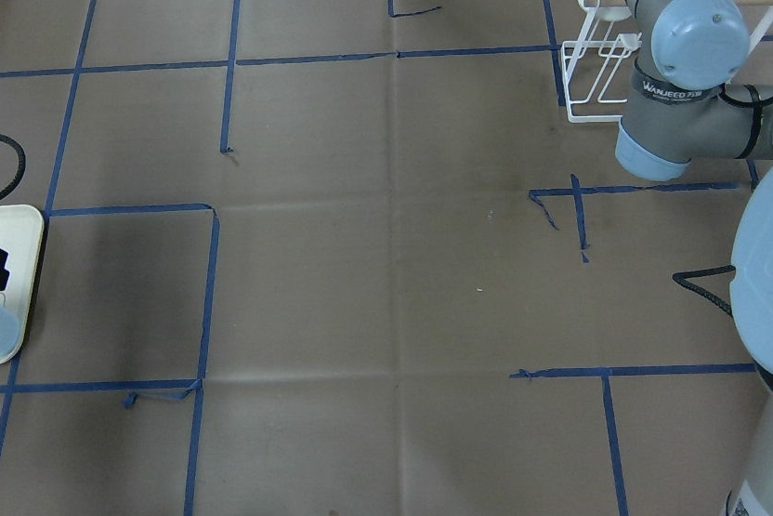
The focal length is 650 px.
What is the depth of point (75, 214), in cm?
90.3
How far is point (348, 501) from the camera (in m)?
0.735
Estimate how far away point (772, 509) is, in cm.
35.1
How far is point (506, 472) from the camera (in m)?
0.738
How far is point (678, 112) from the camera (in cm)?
61.7
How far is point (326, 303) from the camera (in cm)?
83.1
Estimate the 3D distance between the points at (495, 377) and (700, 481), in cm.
24.7
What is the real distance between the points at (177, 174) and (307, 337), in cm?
30.5
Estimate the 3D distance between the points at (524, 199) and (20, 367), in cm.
68.2
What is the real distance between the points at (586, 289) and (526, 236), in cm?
10.1
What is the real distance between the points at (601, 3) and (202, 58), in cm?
58.4
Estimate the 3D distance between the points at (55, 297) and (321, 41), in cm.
52.6
